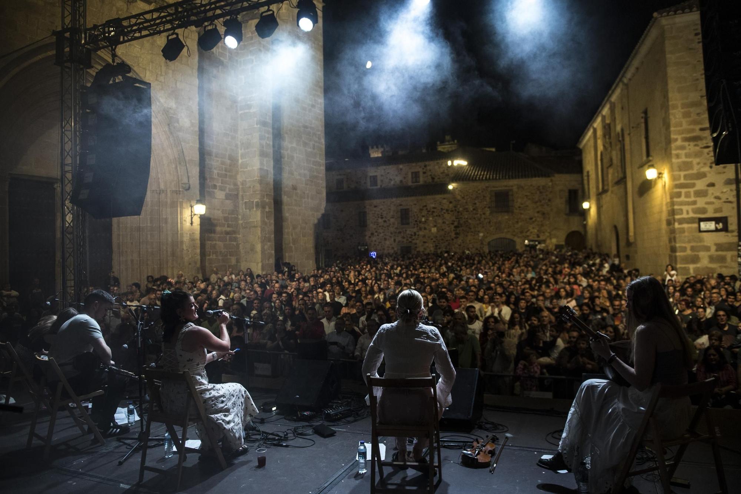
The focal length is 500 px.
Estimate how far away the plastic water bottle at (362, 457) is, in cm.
349.0
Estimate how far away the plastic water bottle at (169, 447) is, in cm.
384.0
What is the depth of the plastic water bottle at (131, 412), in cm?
459.4
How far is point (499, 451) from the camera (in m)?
3.523
